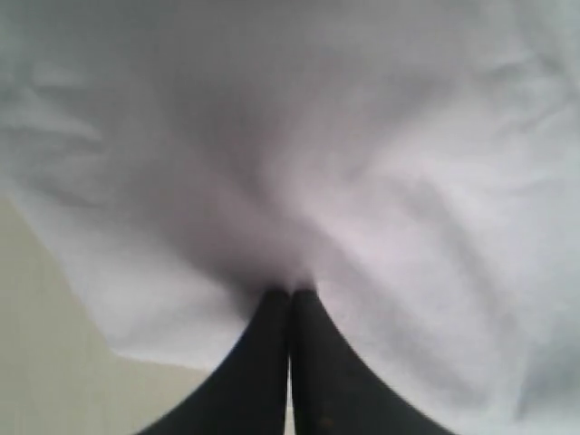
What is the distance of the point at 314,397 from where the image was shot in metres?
0.071

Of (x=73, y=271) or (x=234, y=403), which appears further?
(x=73, y=271)

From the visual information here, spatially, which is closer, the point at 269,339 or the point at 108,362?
the point at 269,339

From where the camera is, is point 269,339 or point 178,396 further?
point 178,396

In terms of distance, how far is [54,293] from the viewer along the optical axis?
0.137 metres

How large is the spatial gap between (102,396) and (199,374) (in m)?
0.031

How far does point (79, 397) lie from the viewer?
144mm

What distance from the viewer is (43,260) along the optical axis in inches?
5.29

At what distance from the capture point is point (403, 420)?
6.4 cm

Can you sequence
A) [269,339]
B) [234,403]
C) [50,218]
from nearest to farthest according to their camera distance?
[234,403] < [269,339] < [50,218]

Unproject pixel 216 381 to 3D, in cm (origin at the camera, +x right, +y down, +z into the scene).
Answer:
(-1.2, 3.0, 7.5)

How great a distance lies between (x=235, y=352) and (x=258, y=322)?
0.013 m

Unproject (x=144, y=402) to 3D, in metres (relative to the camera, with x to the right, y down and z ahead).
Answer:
(-0.047, 0.067, 0.148)

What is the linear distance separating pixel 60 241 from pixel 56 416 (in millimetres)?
59

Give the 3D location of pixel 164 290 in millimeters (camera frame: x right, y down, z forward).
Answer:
(-37, 27, 135)

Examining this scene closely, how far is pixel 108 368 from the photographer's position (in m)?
0.144

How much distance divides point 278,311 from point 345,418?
40 mm

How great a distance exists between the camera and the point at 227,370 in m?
0.079

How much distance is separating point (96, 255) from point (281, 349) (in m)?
0.071

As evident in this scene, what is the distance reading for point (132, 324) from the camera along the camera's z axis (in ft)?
0.449

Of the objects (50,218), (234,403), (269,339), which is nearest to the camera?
(234,403)

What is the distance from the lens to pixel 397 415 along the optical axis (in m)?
0.065

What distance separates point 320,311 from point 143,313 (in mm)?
62
